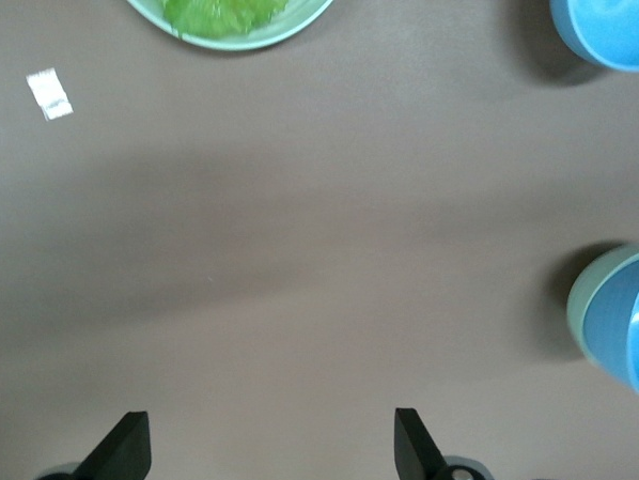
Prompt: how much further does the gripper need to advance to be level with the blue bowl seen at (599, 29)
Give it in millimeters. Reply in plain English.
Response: Projected onto the approach axis, the distance from the fingertips to the blue bowl seen at (599, 29) comes to 177 mm.

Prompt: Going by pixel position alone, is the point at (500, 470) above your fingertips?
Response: No.

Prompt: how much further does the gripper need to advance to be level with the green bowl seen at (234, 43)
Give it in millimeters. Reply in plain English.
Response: Projected onto the approach axis, the distance from the fingertips to the green bowl seen at (234, 43) comes to 163 mm.

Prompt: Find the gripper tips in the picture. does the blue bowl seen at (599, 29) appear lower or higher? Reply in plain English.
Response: In the picture, the blue bowl seen at (599, 29) appears higher than the gripper tips.

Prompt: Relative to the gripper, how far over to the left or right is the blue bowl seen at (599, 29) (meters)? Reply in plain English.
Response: Seen from the wrist camera, the blue bowl seen at (599, 29) is offset from the fingertips by 0.24 m to the right.

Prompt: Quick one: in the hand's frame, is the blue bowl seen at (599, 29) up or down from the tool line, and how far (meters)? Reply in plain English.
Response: For the arm to point straight at the blue bowl seen at (599, 29), its up/down shift in the gripper's own frame is 0.23 m up.

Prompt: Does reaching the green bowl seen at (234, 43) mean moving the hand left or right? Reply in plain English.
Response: Relative to the end effector, the green bowl seen at (234, 43) falls on the left.

